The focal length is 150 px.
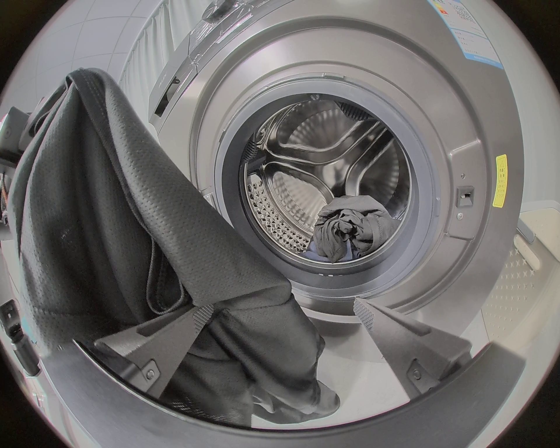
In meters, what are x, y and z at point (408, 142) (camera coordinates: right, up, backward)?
(0.119, 0.075, -0.104)

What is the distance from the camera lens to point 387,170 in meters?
0.36

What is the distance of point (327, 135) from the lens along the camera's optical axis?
380 millimetres

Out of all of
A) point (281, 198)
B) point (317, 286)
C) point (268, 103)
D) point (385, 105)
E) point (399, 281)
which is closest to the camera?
point (385, 105)

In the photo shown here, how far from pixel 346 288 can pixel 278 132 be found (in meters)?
0.47

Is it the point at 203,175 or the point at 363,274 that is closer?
the point at 363,274

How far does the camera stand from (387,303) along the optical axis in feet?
0.63

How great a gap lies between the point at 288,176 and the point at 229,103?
0.34 metres

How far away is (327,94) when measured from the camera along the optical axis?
0.383 feet

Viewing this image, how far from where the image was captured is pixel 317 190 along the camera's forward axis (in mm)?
466

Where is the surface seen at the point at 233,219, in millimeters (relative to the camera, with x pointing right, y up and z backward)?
(-91, 8, -284)

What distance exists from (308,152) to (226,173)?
0.28m

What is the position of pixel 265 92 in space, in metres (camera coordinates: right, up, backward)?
(-0.017, 0.152, -0.141)

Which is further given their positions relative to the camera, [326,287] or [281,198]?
[281,198]

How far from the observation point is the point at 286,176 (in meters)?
0.51

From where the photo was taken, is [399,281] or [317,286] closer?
[399,281]

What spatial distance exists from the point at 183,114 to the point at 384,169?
0.49 metres

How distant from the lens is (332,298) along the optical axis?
0.24 meters

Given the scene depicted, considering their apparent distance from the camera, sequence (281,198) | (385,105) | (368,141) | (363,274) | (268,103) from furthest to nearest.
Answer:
(281,198)
(368,141)
(363,274)
(268,103)
(385,105)

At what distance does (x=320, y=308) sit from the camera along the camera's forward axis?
0.27 metres

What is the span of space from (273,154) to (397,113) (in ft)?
1.43

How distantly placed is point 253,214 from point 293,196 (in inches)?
9.07

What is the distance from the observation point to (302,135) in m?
0.42
